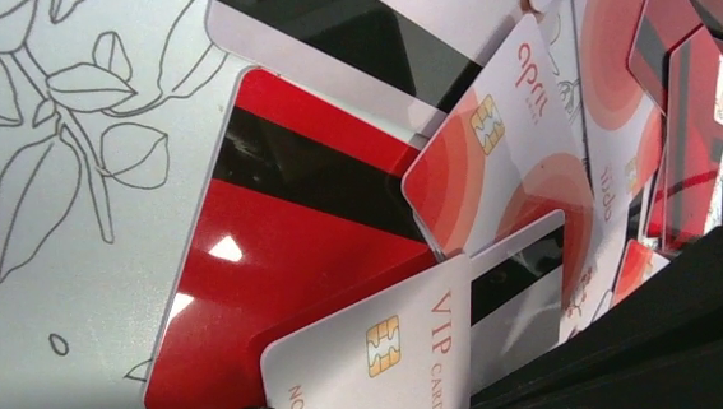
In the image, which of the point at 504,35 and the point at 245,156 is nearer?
the point at 245,156

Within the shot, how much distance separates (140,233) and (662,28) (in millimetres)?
180

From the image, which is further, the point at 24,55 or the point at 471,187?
the point at 471,187

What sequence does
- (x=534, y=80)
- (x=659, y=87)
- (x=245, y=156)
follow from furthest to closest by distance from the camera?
(x=659, y=87) > (x=534, y=80) > (x=245, y=156)

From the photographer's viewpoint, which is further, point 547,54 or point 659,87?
point 659,87

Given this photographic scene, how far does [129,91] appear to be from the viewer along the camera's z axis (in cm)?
7.4

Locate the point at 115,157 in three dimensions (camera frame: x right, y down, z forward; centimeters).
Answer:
(-3.1, -0.6, 7.4)

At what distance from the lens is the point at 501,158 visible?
0.423 ft

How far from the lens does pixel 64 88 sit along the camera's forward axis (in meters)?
0.07

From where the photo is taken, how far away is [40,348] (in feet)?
0.23

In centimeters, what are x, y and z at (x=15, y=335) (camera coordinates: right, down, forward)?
(-4.2, 1.6, 6.9)

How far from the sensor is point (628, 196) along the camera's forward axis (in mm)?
188

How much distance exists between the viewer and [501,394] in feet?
0.43

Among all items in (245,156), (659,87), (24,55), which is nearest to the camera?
(24,55)

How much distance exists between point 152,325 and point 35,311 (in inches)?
0.60

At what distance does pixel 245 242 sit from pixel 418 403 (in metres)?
0.06

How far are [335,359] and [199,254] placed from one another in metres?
0.04

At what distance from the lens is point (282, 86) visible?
88 mm

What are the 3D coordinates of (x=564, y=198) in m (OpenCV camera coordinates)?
(0.058, -0.002, 0.153)

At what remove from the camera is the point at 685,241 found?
0.24 metres

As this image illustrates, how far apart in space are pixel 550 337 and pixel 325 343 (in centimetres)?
9.0

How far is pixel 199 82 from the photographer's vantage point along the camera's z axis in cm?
8.0

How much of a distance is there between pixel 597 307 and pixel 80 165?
0.17m
